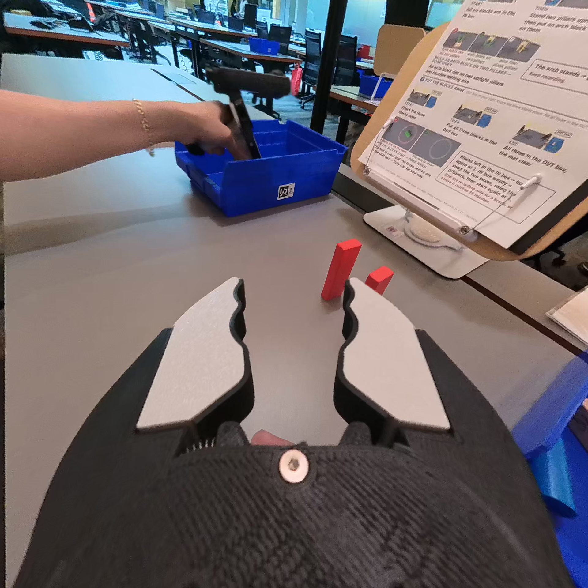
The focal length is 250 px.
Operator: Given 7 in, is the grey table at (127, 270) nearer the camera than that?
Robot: no
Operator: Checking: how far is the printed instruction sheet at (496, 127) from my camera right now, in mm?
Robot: 324 mm
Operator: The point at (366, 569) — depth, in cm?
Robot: 3.8 cm
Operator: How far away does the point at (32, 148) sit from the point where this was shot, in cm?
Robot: 29.3 cm
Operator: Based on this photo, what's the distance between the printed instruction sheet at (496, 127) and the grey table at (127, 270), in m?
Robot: 0.530 m
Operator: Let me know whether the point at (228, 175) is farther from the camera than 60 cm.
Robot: no
